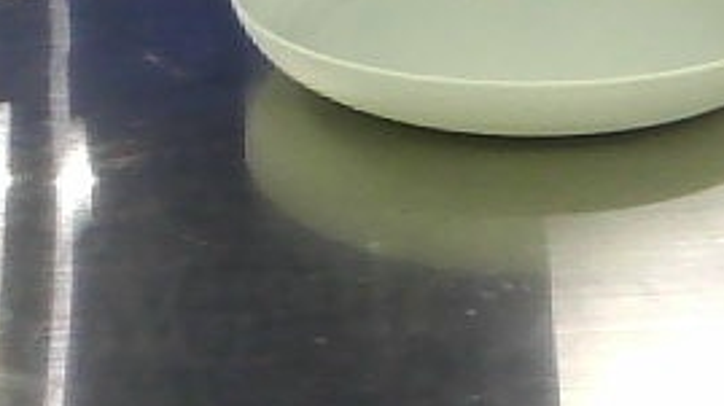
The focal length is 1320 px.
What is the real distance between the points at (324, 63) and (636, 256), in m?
0.115
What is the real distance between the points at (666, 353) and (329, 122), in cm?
17.4
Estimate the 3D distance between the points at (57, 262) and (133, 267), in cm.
2.4
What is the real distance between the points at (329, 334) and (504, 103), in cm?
9.8
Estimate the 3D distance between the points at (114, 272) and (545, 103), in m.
0.132
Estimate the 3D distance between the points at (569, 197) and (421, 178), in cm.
4.8
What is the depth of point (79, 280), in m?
0.356
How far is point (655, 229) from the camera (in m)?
0.417
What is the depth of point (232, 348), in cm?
32.6
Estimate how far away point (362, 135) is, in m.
0.441
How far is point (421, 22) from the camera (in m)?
0.512
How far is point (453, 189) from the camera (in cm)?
42.0
